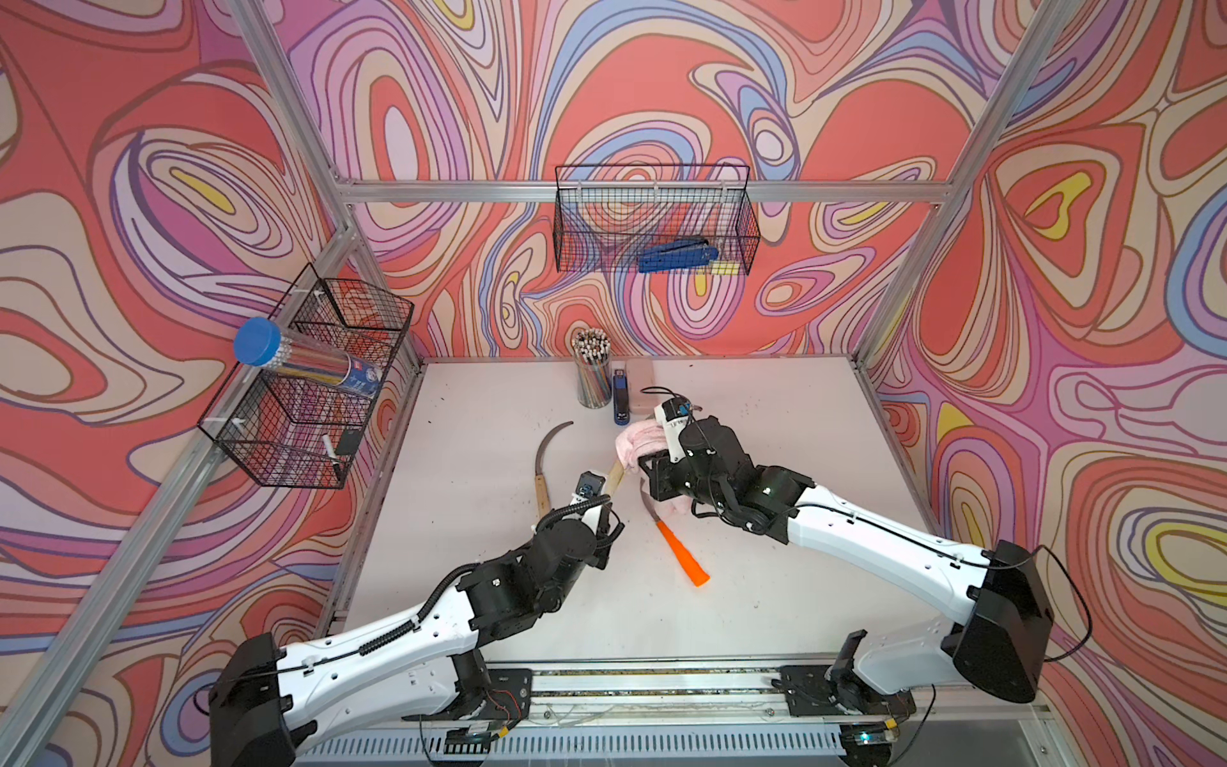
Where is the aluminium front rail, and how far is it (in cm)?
(517, 693), 74.3 cm
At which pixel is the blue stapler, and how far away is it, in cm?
(620, 382), 114.0 cm
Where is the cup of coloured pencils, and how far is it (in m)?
(594, 379), 1.051 m
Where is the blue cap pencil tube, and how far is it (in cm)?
(364, 377), 77.5 cm
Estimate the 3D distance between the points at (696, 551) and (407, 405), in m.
0.79
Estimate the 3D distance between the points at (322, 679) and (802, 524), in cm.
50.5
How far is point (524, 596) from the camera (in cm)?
56.9
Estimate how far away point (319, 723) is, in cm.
48.0
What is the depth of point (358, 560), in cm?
91.2
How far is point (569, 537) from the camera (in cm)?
55.9
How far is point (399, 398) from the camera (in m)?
1.20
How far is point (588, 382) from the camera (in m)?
1.07
